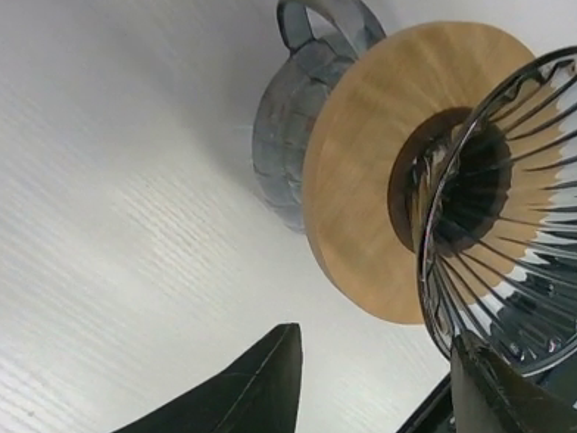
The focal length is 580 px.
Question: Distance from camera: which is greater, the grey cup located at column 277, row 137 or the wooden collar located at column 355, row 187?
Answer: the grey cup

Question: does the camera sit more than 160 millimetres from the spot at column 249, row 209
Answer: yep

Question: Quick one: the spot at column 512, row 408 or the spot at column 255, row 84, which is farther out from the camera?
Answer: the spot at column 255, row 84

